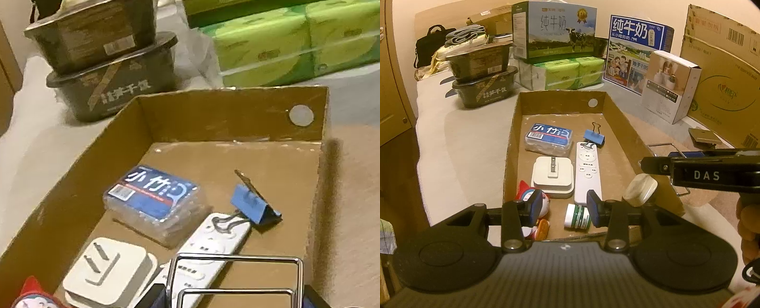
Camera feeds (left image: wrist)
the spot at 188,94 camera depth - 42.3 cm.
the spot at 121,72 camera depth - 55.8 cm.
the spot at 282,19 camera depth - 49.3 cm.
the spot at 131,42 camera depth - 55.8 cm.
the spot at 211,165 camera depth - 40.8 cm.
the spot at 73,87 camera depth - 56.2 cm.
